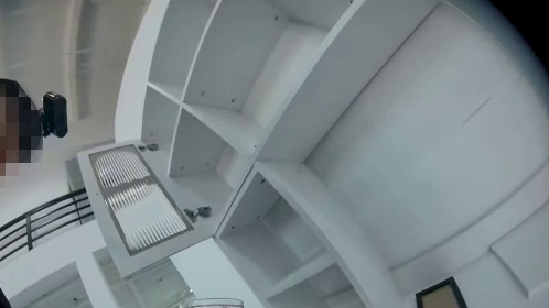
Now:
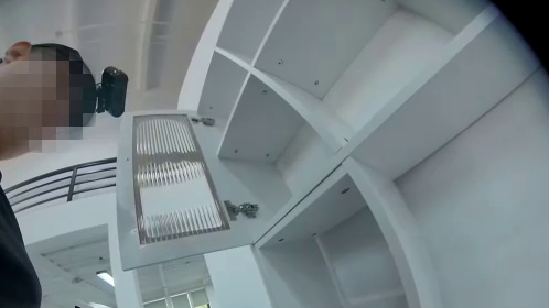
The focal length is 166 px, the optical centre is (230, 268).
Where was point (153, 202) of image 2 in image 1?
[129, 222]
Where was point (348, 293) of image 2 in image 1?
[298, 253]
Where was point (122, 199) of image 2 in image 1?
[103, 224]
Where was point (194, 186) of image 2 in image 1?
[157, 202]
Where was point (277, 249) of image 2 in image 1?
[234, 234]
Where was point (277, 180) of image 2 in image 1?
[220, 183]
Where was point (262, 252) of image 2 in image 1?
[223, 240]
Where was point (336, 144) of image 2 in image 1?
[247, 153]
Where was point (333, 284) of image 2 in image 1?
[284, 250]
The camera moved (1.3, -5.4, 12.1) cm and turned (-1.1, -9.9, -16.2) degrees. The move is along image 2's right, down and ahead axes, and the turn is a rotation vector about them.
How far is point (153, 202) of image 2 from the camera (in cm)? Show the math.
Match in image 1: (129, 222)
Lens distortion: too large to triangulate
Estimated depth ~ 36.4 cm
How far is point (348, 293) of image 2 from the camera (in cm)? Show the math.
Match in image 1: (298, 253)
Lens distortion: too large to triangulate
Estimated depth ~ 43.9 cm
